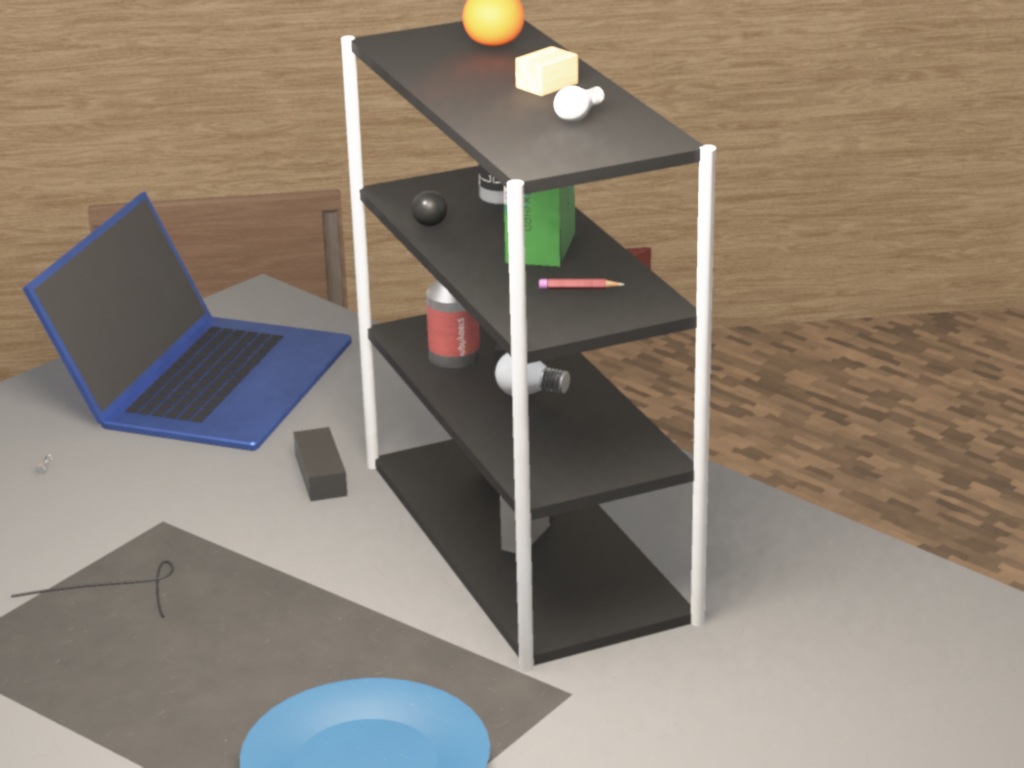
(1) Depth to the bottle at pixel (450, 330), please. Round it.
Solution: 2.5 m
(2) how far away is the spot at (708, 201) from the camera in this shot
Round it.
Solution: 2.1 m
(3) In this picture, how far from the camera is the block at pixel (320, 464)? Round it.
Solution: 2.6 m
